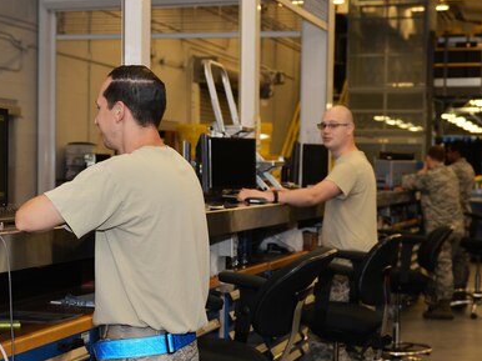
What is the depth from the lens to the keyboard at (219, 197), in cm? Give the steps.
Opposite edges: (204, 200), (238, 200)
Actual size across the view ~ 16.9 cm
Size in the image = 238 - 204 = 34 px
Focal length ~ 950 px
Depth = focal length * actual size / size in the image = 950 * 16.9 / 34 = 472.2 cm
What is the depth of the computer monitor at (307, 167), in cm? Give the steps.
Opposite edges: (309, 143), (309, 186)
Actual size across the view ~ 28.7 cm
Size in the image = 186 - 143 = 43 px
Depth = focal length * actual size / size in the image = 950 * 28.7 / 43 = 634.1 cm
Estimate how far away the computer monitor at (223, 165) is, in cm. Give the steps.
Opposite edges: (220, 136), (220, 195)
Actual size across the view ~ 30.6 cm
Size in the image = 195 - 136 = 59 px
Depth = focal length * actual size / size in the image = 950 * 30.6 / 59 = 492.7 cm
